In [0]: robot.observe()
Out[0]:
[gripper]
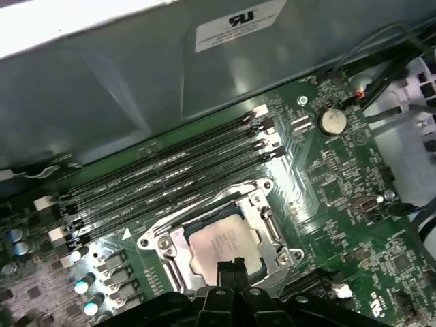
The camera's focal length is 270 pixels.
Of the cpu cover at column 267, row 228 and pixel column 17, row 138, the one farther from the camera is the cpu cover at column 267, row 228.
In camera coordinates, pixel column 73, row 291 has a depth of 6.8 inches.
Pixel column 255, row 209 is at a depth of 7.4 inches.
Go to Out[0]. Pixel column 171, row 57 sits 3.3 inches from the camera.
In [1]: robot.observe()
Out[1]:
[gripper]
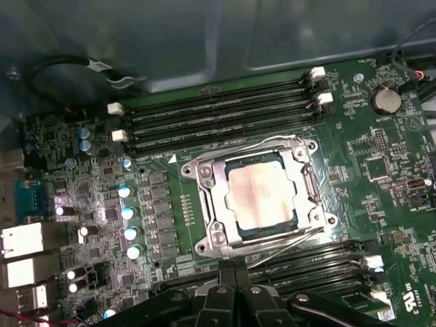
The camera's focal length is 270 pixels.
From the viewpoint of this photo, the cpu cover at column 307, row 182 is 7.6 inches away.
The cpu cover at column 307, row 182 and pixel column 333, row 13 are 4.2 inches apart.
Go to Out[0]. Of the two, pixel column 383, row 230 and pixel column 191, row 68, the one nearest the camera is pixel column 191, row 68.
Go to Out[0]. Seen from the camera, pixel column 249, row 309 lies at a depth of 3.9 inches.
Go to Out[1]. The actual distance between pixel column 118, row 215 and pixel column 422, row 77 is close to 9.4 inches.
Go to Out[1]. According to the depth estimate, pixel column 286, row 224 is 7.4 inches from the camera.
